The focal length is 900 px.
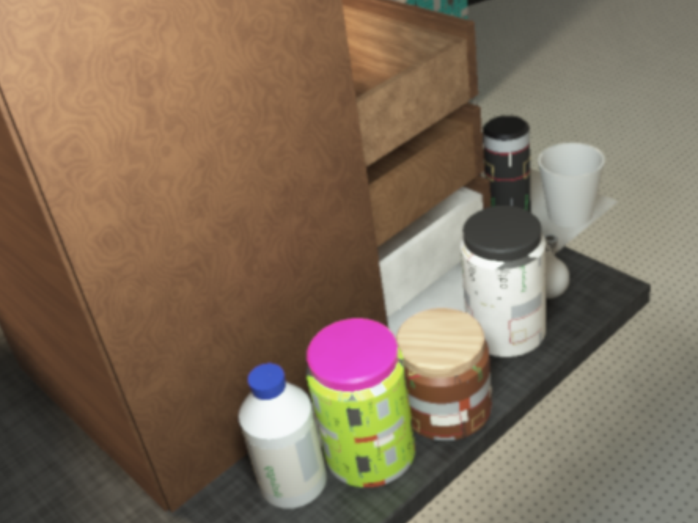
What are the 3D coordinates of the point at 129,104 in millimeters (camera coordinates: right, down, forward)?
(-154, -111, 629)

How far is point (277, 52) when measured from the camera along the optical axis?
705 mm

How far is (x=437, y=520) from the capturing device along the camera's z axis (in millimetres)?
1814

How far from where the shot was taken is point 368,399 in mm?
746

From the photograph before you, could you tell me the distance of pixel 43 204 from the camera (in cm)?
61.8

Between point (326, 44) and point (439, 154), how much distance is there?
0.771 feet

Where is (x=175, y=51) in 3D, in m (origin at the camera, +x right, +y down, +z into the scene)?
(-0.124, -0.150, 0.638)

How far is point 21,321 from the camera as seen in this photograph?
34.28 inches

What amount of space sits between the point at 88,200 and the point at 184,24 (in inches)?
5.61

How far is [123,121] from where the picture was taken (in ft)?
2.069

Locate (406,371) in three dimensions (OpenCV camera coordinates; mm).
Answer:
(52, 99, 815)

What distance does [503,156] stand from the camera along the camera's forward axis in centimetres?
101.8

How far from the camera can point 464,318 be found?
0.835 m

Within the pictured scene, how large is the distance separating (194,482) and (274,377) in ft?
0.507

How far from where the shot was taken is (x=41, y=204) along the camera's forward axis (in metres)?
0.617
